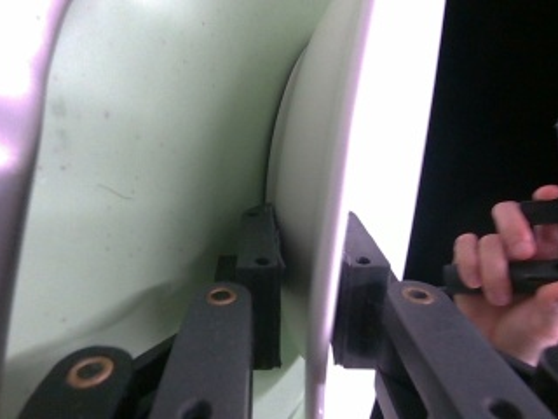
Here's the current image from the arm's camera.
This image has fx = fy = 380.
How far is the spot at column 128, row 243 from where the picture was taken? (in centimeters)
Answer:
The camera is 7.1 cm from the spot at column 128, row 243.
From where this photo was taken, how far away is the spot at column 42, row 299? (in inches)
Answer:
That's 2.2 in.
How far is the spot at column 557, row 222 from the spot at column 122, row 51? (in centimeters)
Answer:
About 30.4 cm, straight-line.
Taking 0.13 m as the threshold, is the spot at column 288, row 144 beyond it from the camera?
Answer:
No
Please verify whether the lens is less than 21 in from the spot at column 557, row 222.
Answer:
Yes
